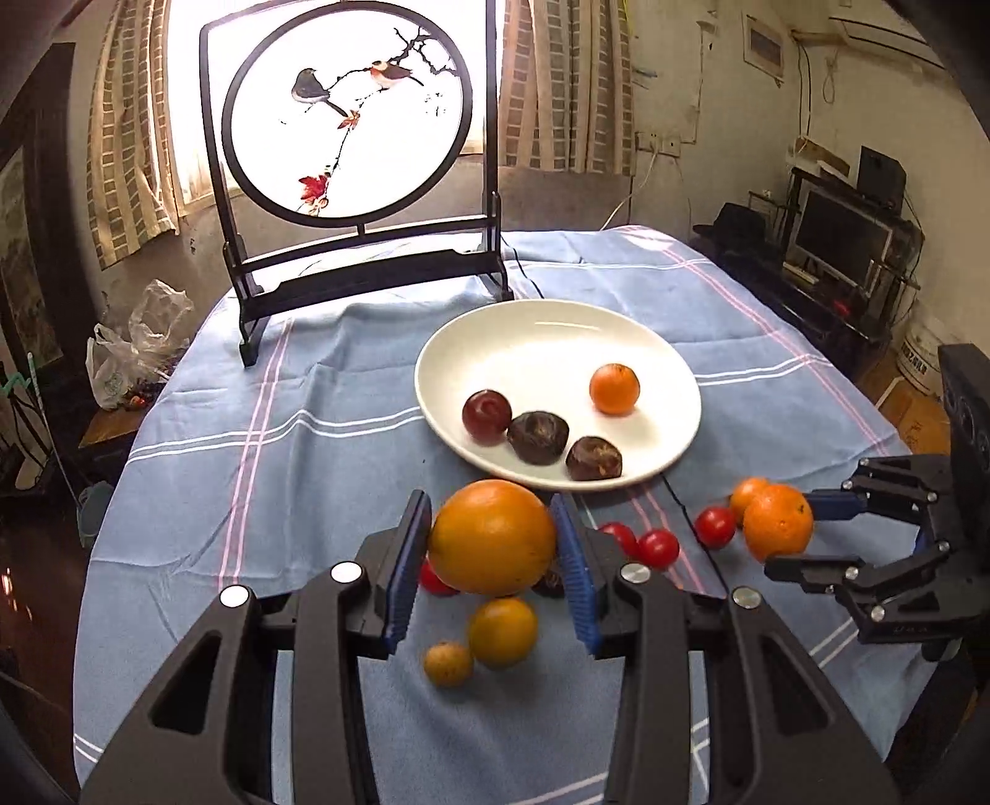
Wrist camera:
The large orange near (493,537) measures 3.6 cm across.
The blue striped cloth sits 27.3 cm from the camera.
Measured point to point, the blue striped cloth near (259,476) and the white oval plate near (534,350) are 29.3 cm apart.
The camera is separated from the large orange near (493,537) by 10.0 cm.
